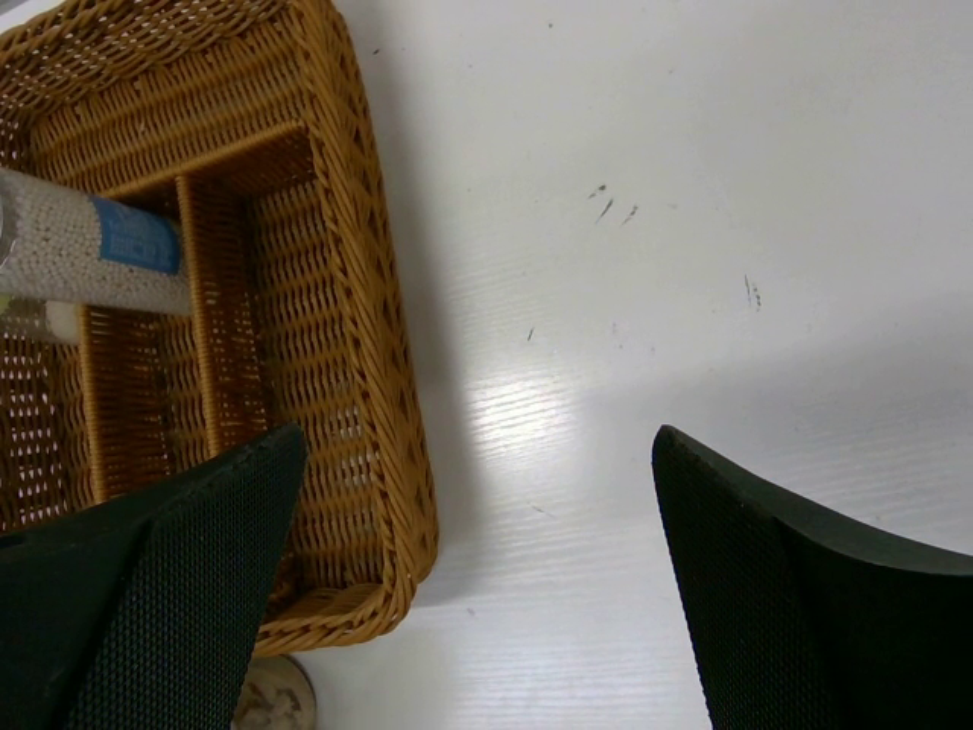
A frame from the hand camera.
Operator: distance left right from fingers to the brown wicker basket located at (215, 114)?
1: right by 0.186 m
2: left by 0.186 m
Robot: 2
Operator: How much lateral travel brings the tool tip in line with the blue bottle label?
1: right by 0.193 m
2: left by 0.193 m
Robot: 2
Operator: if the hand moves 0.2 m straight ahead, does it still fall short of the brown wicker basket
1: No
2: Yes
Robot: 2
Operator: How far away along the pointing direction is the blue bottle label from the gripper fingertips?
1: 0.082 m
2: 0.178 m
Robot: 2
